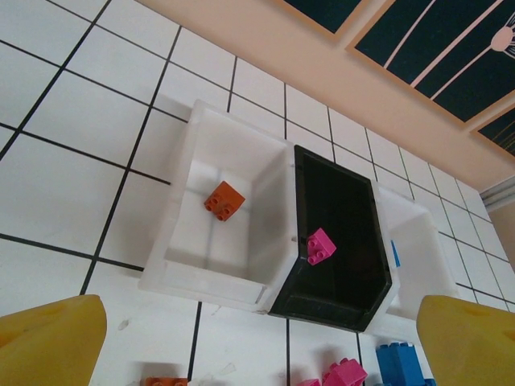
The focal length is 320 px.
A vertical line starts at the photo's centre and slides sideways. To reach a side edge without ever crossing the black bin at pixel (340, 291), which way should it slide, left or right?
left

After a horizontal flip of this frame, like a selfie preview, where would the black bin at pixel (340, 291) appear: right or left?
left

